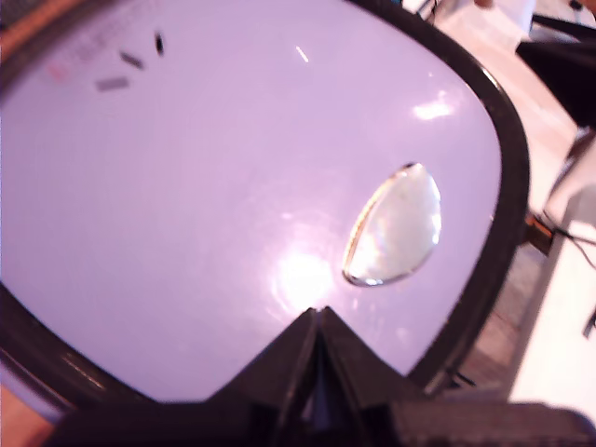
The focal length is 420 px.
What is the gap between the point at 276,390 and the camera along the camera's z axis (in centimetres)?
8.3

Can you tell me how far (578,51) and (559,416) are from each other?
1.185 ft

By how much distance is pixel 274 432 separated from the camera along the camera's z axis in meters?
0.072

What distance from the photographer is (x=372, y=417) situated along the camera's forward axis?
0.214ft

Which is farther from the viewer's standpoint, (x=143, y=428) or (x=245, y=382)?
(x=245, y=382)

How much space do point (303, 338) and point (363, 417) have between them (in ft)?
0.124

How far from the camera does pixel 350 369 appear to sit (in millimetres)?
91

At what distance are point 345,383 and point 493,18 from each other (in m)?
1.064

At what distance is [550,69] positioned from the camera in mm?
341

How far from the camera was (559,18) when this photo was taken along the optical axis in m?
1.584

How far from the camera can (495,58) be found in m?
0.896

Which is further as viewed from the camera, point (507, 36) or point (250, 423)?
point (507, 36)

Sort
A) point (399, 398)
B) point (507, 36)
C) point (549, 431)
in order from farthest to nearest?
point (507, 36)
point (399, 398)
point (549, 431)

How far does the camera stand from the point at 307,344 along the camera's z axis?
0.345 feet

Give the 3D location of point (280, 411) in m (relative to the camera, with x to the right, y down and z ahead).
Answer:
(-0.004, 0.034, 0.077)

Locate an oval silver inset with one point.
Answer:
(397, 227)

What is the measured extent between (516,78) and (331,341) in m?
0.956

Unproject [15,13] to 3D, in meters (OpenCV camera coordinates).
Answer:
(-0.259, -0.189, 0.379)
